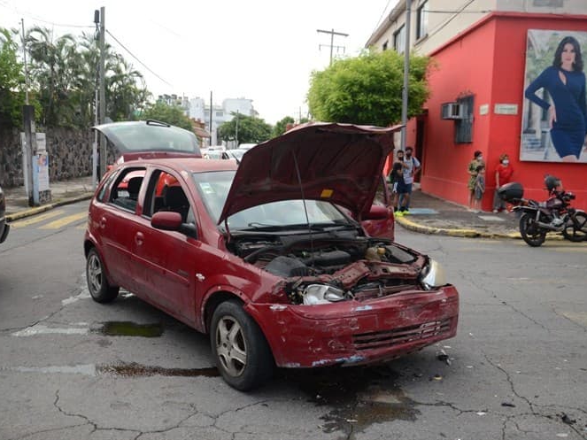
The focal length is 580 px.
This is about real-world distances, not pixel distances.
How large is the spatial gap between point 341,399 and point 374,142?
6.99ft

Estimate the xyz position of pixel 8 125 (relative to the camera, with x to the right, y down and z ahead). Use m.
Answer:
(-10.26, -3.41, 20.68)

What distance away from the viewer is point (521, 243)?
1175cm

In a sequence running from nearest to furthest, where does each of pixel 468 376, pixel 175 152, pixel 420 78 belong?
pixel 468 376 → pixel 175 152 → pixel 420 78

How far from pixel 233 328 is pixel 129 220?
2.06m

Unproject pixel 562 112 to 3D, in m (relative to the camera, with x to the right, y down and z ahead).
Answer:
(7.01, -2.79, 14.97)

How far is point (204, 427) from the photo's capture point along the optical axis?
144 inches

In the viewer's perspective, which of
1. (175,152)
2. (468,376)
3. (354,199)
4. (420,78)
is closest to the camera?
(468,376)

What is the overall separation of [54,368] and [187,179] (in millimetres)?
1912

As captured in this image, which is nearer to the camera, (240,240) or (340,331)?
(340,331)

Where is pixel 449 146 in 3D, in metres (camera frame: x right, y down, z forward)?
(5.09, -2.40, 18.79)

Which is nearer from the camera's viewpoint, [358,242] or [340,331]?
[340,331]

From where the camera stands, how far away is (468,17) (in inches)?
666

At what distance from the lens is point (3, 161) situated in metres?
20.4

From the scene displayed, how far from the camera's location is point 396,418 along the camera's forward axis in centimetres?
377

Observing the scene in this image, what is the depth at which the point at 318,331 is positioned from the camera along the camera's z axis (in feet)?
12.4

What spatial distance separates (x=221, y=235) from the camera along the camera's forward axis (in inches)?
180

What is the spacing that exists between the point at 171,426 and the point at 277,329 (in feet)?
2.98

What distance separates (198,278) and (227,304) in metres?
0.46

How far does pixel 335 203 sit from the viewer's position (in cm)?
556

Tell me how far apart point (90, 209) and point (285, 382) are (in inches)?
138

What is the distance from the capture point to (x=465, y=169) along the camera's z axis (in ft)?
56.0

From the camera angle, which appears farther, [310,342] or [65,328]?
[65,328]
